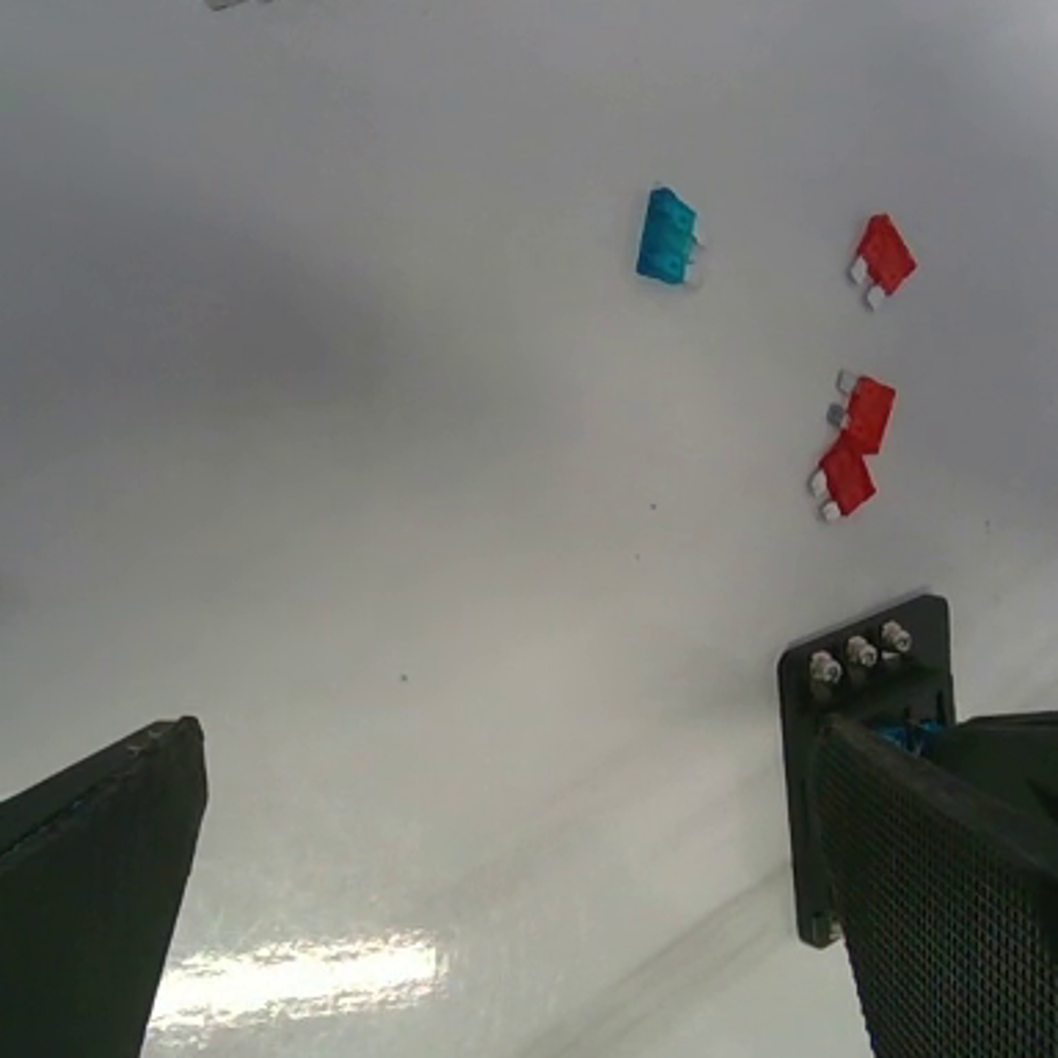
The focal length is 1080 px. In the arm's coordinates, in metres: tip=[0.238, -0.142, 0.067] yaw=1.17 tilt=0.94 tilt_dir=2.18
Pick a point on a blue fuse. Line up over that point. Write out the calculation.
Blue fuse: pixel (668, 232)
Spot straight below the gripper: (275, 666)
Offset right in the image ≈ 0.094 m
Offset up in the image ≈ 0.089 m
Image right, in the arm's axes = (cos(yaw), sin(yaw)) = (cos(1.17), sin(1.17)) = (0.390, 0.921)
Image up, in the arm's axes = (-sin(yaw), cos(yaw)) = (-0.921, 0.390)
Move = offset right × image right + offset up × image up = 0.094 × (0.390, 0.921) + 0.089 × (-0.921, 0.390) = (-0.045, 0.121) m
Target = tip + move = (0.238, -0.142) + (-0.045, 0.121) = (0.193, -0.021) m
Distance to move = √((-0.045)² + 0.121²) = 0.129 m
Lined up before the move (within 0.02 m)? 0.129 ≥ 0.02, so no
